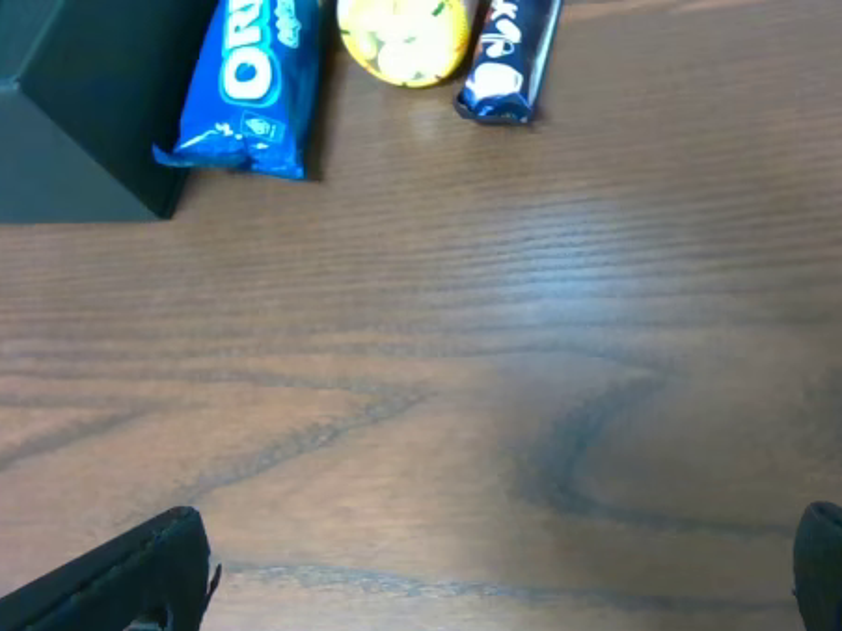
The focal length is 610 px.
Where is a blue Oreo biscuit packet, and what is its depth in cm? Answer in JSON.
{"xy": [256, 80], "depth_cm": 25.2}
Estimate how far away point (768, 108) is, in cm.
24.7
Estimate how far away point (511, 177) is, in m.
0.252
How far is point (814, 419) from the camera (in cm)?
19.2
